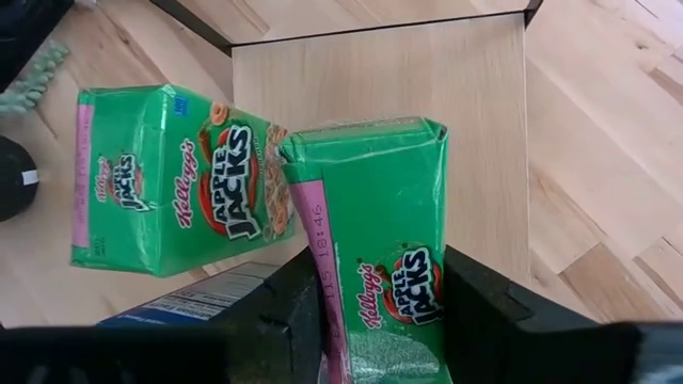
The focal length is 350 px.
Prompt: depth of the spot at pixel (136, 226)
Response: It's 5 inches away.

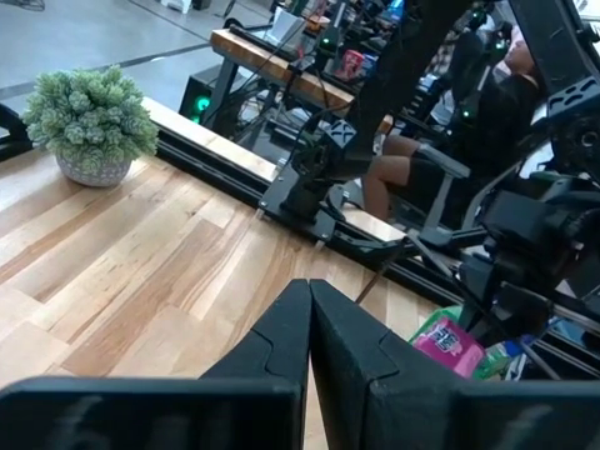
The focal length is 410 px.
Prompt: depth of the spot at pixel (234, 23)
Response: It's 70 inches away.

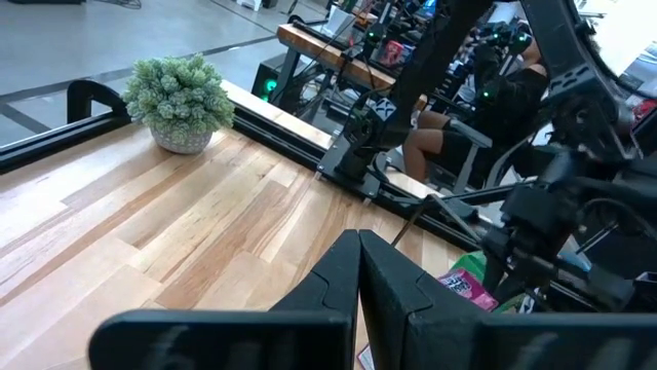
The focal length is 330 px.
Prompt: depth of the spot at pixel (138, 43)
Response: It's 113 inches away.

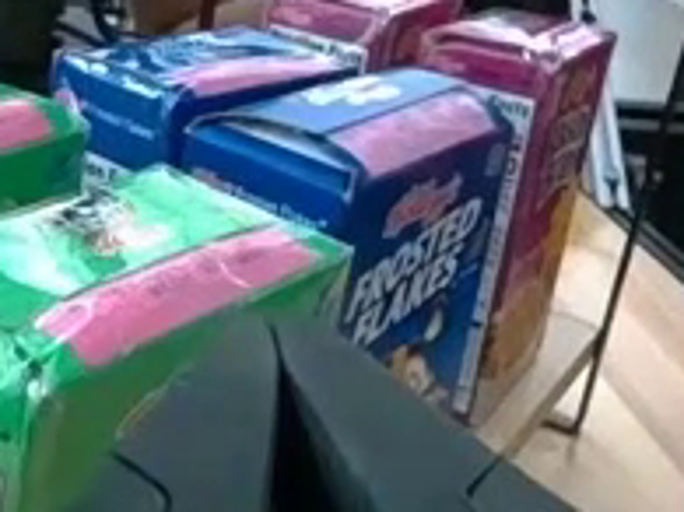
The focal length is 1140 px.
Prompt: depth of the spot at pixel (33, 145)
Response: It's 8 inches away.

